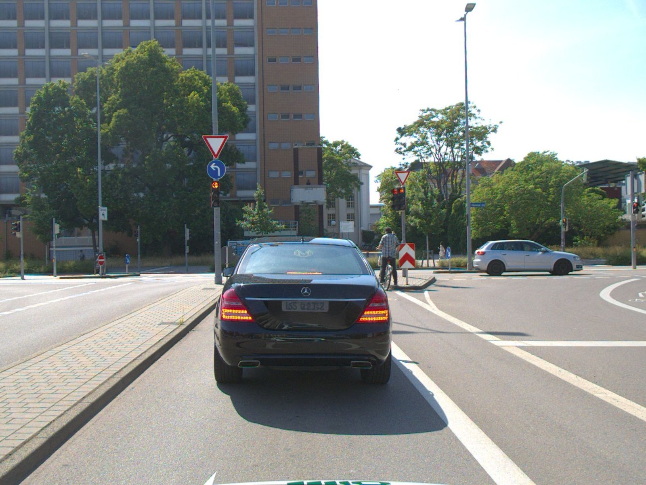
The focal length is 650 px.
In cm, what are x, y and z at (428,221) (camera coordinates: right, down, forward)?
(746, -141, 4623)

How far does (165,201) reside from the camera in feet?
194

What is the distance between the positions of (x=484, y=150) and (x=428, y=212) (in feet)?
110

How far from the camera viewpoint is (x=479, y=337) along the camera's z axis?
10481mm

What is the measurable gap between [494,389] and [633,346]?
404 centimetres

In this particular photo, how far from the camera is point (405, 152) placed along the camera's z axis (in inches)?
3102

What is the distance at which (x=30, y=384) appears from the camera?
244 inches

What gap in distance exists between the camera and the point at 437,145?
78658 mm

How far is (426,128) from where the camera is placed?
78301 millimetres

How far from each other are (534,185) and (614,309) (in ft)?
124

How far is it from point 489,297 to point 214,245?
50.3 meters

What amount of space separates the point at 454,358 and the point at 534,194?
43.6m

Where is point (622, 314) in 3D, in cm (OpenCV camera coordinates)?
(624, 143, 1378)

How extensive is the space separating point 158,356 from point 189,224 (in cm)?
5277

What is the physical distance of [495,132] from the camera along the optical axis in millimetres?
79469

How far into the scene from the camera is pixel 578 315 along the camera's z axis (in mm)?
13715

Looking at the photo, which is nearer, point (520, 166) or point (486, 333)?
point (486, 333)

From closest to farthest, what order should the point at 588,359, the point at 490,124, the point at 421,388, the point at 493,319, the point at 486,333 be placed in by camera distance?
the point at 421,388 < the point at 588,359 < the point at 486,333 < the point at 493,319 < the point at 490,124

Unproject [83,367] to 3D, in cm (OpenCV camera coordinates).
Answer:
(-262, 130, 706)

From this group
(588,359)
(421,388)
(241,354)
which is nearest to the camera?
(241,354)

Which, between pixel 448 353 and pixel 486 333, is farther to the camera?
pixel 486 333

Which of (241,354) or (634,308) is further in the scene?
(634,308)

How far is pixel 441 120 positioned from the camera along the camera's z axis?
7766cm
